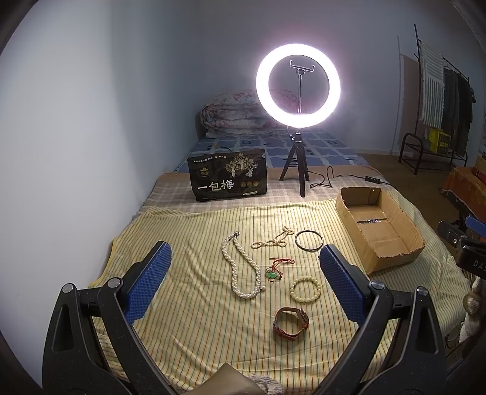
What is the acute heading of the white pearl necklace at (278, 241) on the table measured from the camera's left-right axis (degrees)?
26°.
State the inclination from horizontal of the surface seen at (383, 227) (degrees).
1°.
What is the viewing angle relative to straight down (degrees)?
56°.
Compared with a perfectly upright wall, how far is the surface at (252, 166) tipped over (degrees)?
12°.
